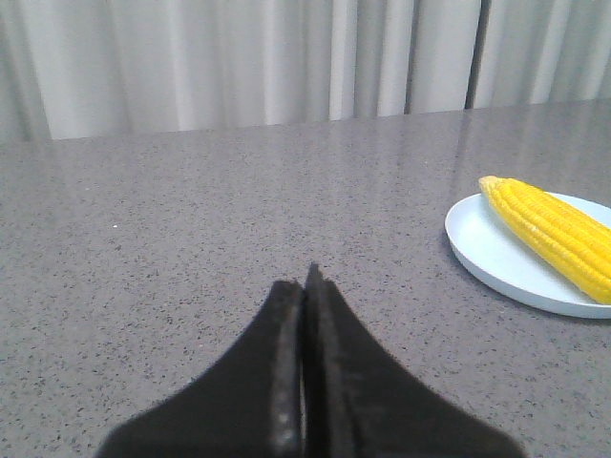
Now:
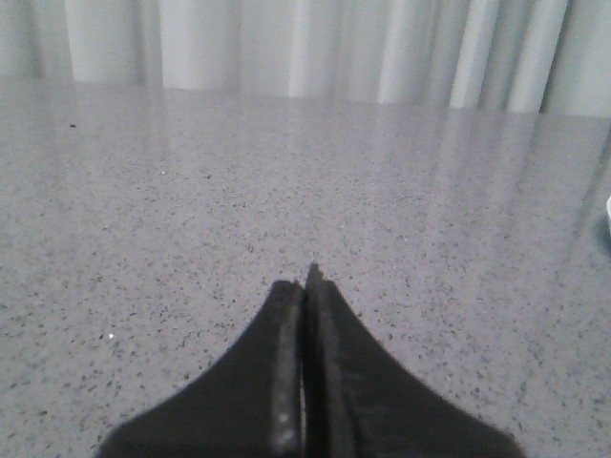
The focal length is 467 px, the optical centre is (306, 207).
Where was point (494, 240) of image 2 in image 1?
[365, 267]
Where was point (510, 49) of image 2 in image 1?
[371, 62]
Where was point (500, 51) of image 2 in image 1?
[364, 64]
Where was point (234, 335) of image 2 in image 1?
hidden
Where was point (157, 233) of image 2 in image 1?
[82, 323]
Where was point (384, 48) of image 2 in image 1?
[262, 74]
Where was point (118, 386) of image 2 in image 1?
out of view
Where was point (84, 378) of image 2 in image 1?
out of view
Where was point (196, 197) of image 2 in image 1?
[111, 274]
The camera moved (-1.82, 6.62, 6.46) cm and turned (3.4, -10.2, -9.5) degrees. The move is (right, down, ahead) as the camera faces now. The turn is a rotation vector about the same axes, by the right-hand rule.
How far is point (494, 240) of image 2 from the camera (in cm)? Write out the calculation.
In image 1: (365, 267)
Lens distortion: small
With the camera's turn undone = (365, 267) rotated by (-3.4, 10.2, 9.5) degrees = (439, 315)
Parallax in y = 315 - 240 = 75 px
Pixels from centre = 315 - 207 = 108 px
Depth = (focal length * move down - pixels from centre * move ahead) / parallax = (467 * 6.62 - 108 * 6.46) / 75 = (3091.54 - 697.68) / 75 = 2393.86 / 75 = 31.9 cm
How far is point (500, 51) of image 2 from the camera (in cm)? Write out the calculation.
In image 1: (364, 64)
Lens distortion: small
With the camera's turn undone = (364, 64) rotated by (-3.4, 10.2, 9.5) degrees = (471, 107)
Parallax in y = 107 - 51 = 56 px
Pixels from centre = 107 - 207 = -100 px
Depth = (focal length * move down - pixels from centre * move ahead) / parallax = (467 * 6.62 - (-100) * 6.46) / 56 = (3091.54 - (-646)) / 56 = 3737.54 / 56 = 66.7 cm
